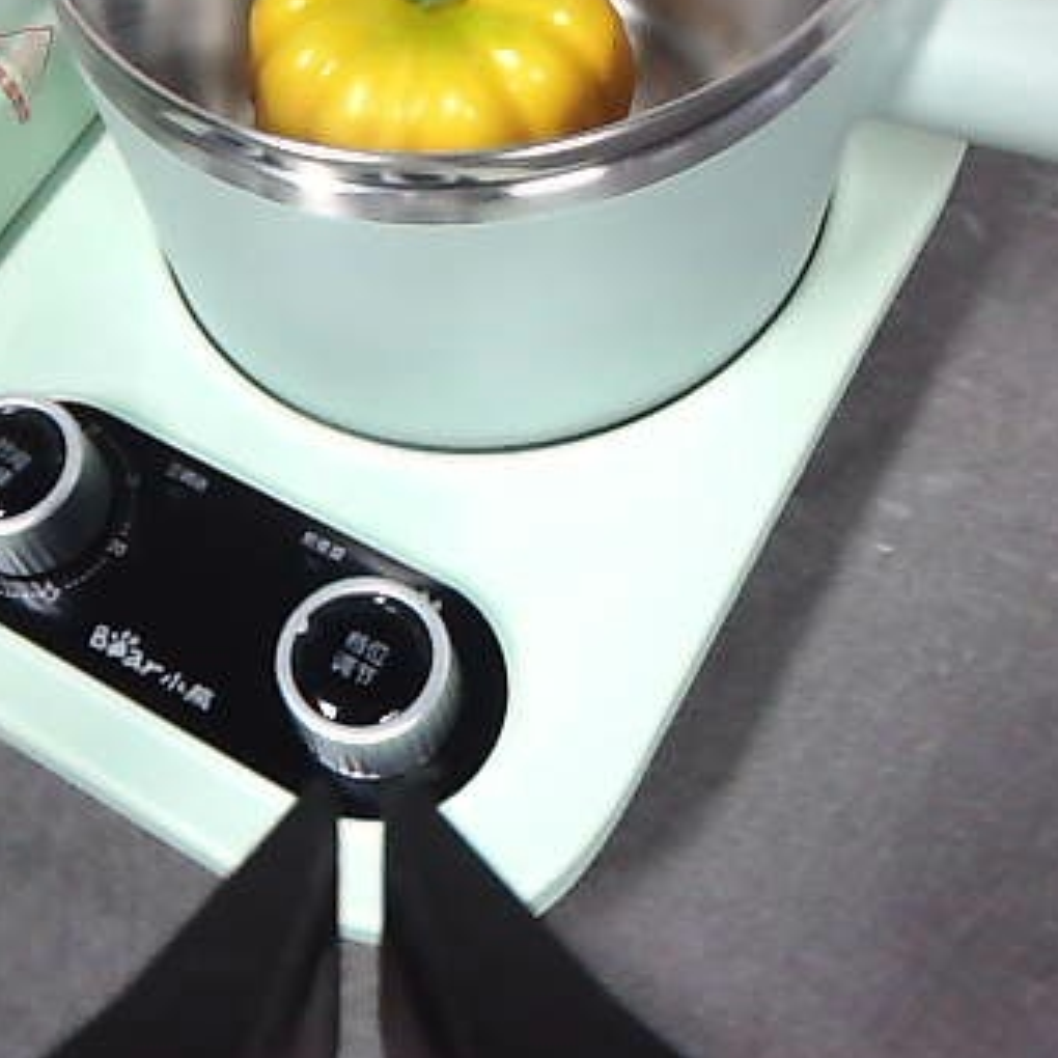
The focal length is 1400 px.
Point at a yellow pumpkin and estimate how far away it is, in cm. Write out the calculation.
Location: (440, 14)
Edges: (250, 10), (614, 10)
Apparent span = 614 − 250 = 364 px
Real span ≈ 7.4 cm
Distance = focal length × real span ÷ apparent span = 1400 × 7.4 ÷ 364 = 28.5 cm
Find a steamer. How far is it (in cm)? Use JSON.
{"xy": [533, 266], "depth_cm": 23.4}
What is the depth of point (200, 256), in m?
0.27
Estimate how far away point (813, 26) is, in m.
0.21
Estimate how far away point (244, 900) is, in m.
0.10
